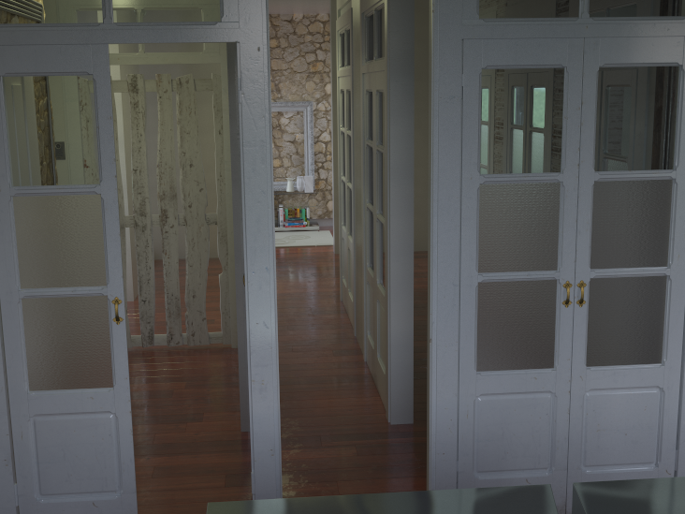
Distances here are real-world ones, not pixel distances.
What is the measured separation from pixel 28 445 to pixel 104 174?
1.23 meters

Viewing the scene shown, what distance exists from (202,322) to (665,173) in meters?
3.89

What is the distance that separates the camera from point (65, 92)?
3309 mm

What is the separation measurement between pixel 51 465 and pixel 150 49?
670cm

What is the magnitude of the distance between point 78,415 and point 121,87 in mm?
3189

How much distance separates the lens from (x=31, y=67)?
3.26 metres

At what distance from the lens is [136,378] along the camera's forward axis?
5.82 m

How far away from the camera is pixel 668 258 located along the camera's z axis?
12.2 ft

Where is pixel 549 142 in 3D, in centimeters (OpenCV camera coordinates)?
(88, -49, 355)

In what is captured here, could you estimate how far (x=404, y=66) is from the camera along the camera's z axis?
180 inches

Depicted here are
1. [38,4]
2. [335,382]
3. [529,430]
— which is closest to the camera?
[38,4]

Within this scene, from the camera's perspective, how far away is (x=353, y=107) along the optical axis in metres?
6.39

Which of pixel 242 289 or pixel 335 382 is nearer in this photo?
pixel 242 289

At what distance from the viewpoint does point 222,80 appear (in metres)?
6.07

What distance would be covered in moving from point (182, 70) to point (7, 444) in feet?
21.7

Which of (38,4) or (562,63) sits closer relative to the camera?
(38,4)

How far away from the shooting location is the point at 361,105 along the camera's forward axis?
19.0 feet

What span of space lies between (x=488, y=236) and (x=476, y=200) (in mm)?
170

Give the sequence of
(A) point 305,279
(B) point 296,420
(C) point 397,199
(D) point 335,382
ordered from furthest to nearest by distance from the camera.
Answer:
(A) point 305,279 > (D) point 335,382 > (B) point 296,420 > (C) point 397,199

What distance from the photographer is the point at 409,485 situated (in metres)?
4.24

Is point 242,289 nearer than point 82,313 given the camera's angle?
No

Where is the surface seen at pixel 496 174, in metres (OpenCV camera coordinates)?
(0.66, -0.35, 3.56)

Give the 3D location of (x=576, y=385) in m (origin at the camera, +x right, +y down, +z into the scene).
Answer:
(1.06, 0.58, 3.77)
